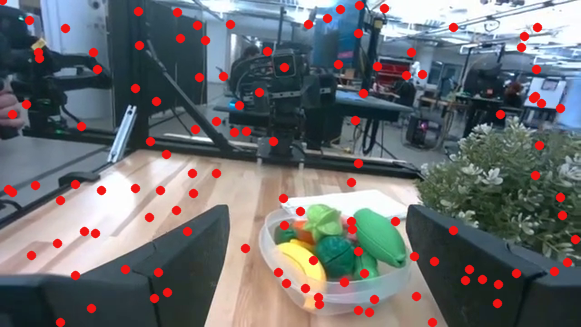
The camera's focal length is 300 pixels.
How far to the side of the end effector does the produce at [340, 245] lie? 48 millimetres to the right to line up with the produce at [340, 245].
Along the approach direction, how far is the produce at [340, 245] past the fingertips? 197 millimetres.
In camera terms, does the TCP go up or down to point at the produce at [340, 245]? It has to go down to point at the produce at [340, 245].
